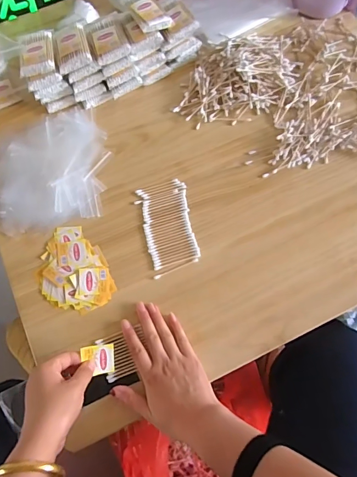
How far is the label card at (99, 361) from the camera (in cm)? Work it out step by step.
Edges: (80, 359), (114, 359)
Real size ≈ 4.5 cm
Size in pixels = 114 - 80 = 34 px
Focal length ≈ 380 px
Distance = focal length × real size / size in pixels = 380 × 4.5 / 34 = 50.3 cm
